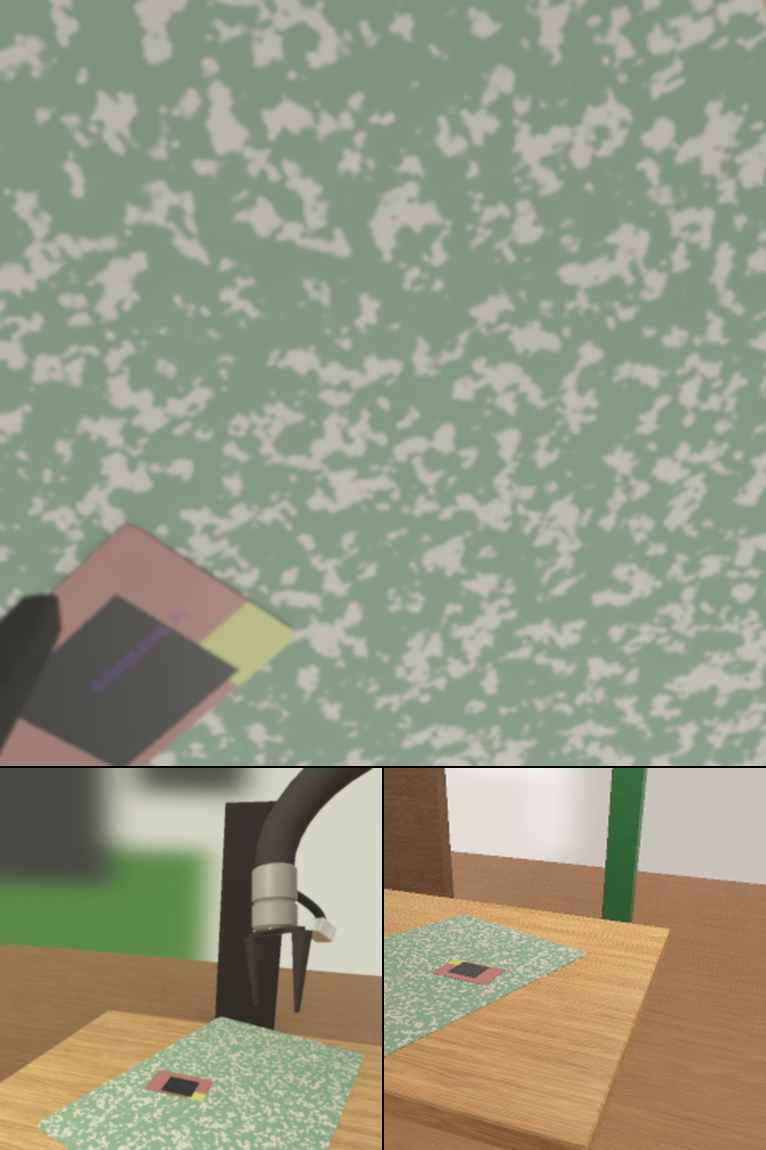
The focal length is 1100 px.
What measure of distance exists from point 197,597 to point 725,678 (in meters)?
0.151

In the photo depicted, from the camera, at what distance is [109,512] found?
0.808ft

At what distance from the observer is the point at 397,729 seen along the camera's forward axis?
0.967 ft

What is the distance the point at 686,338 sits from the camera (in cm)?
24.7

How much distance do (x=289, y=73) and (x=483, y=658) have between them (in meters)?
0.160

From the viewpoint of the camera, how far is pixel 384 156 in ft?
0.708

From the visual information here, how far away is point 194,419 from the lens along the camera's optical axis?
238 millimetres

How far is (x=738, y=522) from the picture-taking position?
0.277m

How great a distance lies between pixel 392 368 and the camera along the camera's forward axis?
0.239 metres

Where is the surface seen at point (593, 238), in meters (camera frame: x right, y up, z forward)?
(0.044, 0.030, 0.231)

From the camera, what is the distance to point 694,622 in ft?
0.958

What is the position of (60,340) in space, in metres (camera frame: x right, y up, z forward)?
(-0.065, 0.009, 0.224)

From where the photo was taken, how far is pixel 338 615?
10.69 inches

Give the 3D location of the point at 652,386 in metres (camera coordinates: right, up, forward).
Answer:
(0.062, -0.001, 0.252)
